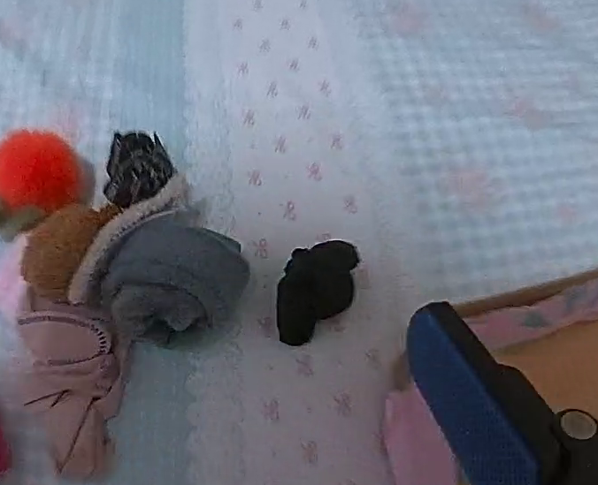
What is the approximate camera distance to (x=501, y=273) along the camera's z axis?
0.380 m

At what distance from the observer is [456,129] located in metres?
0.439

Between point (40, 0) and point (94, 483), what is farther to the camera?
point (40, 0)

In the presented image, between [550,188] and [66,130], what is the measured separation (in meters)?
0.408

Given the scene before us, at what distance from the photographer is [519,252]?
388 millimetres

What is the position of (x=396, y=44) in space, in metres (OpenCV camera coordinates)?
(0.098, -0.181, 0.484)

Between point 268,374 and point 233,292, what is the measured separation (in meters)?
0.057

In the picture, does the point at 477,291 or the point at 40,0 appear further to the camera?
the point at 40,0

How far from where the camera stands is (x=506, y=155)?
0.429 m

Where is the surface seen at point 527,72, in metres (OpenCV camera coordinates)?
(0.228, -0.150, 0.475)

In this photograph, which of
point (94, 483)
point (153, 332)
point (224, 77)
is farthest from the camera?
point (224, 77)

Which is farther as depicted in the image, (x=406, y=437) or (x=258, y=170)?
(x=258, y=170)

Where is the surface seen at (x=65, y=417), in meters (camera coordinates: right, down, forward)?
(-0.137, 0.114, 0.304)

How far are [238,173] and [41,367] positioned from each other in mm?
202

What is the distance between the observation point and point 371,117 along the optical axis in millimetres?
442

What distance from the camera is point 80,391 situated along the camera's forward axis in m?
0.312

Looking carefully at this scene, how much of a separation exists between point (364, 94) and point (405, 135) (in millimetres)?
53

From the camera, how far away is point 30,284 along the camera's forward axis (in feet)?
1.051

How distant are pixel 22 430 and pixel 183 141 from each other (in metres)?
0.252

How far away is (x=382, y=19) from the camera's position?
498 mm

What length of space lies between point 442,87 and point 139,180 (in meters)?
0.276

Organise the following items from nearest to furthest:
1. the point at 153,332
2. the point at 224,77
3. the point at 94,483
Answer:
the point at 94,483 < the point at 153,332 < the point at 224,77

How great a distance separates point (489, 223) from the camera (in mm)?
399
